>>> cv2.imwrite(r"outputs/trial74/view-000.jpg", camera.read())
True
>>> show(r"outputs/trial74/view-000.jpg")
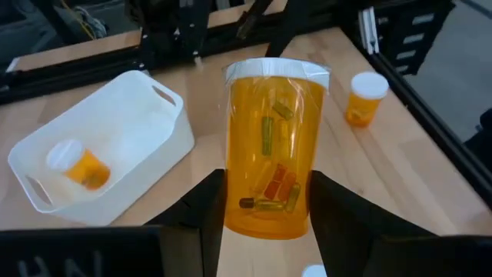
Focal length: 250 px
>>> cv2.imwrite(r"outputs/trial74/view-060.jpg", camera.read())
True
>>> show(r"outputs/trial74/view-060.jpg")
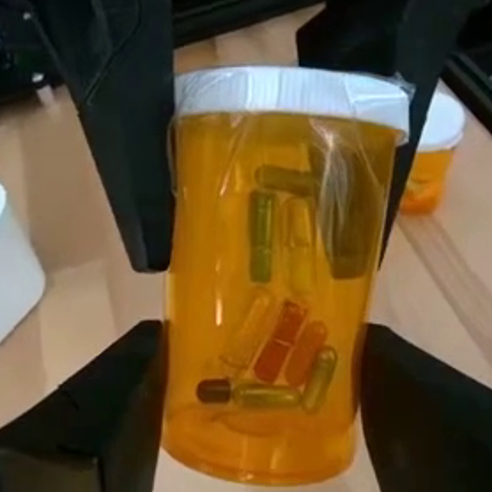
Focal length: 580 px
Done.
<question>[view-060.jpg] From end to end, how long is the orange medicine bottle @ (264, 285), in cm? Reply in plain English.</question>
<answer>Around 6.8 centimetres long.</answer>
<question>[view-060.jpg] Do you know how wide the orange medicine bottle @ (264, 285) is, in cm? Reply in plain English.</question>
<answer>Roughly 3.5 centimetres.</answer>
